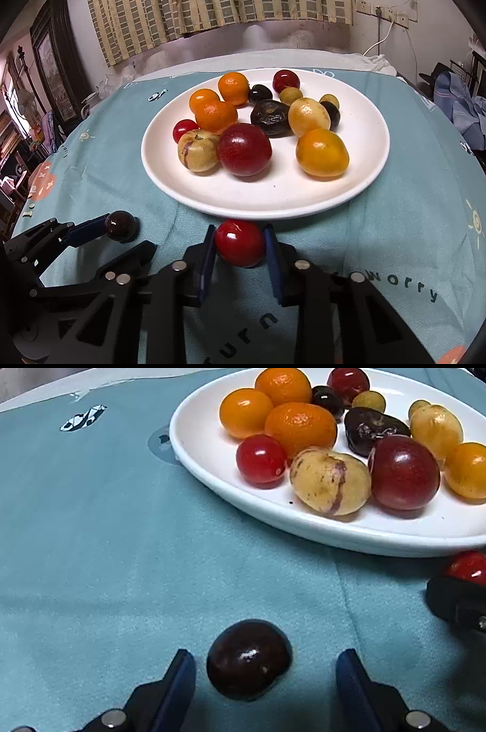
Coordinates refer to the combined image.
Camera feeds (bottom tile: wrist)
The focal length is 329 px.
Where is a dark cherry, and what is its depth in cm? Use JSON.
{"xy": [247, 667], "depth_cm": 10.9}
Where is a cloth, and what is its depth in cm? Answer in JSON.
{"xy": [79, 553], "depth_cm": 16.1}
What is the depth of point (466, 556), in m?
0.125
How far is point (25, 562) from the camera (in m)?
0.157
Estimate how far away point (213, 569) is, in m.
0.153
